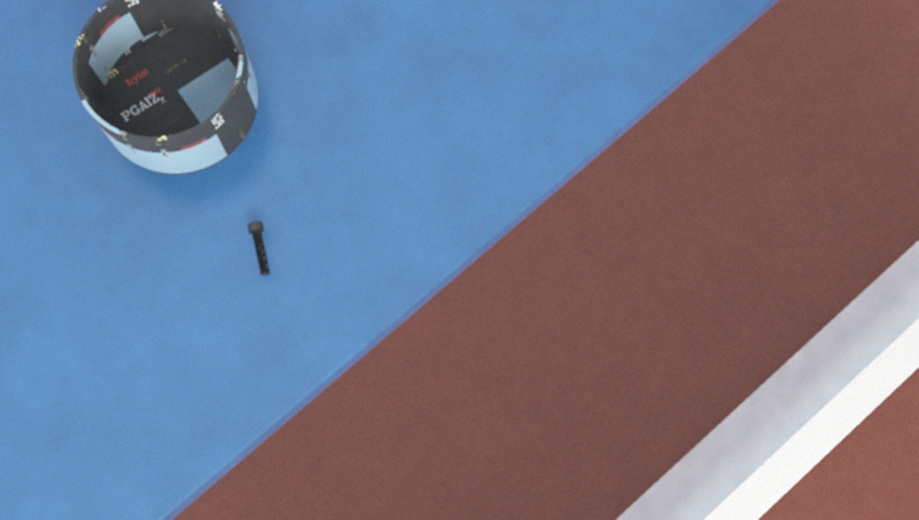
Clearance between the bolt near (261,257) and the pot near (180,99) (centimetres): 6.1
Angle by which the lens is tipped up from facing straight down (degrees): 15
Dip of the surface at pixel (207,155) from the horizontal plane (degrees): 90
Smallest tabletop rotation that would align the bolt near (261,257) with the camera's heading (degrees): 13
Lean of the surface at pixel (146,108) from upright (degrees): 90
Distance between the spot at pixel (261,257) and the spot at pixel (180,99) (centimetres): 15.3
